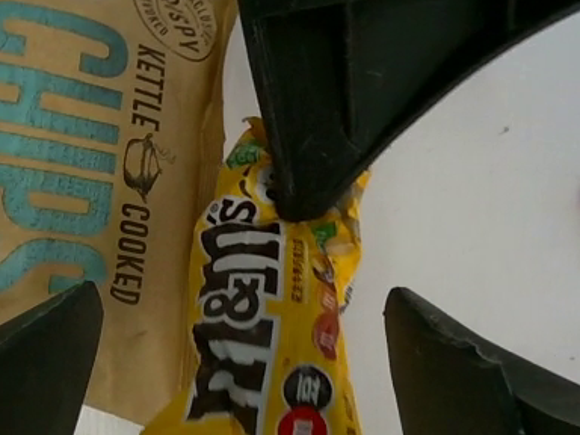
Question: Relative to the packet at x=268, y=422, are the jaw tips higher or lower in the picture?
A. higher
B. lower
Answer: A.

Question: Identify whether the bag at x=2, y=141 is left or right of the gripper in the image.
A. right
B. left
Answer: B.

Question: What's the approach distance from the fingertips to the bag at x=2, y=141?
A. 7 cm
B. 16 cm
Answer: A.

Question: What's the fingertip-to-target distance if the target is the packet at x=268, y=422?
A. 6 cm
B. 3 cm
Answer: B.

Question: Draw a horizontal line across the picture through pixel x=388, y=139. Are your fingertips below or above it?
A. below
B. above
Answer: A.

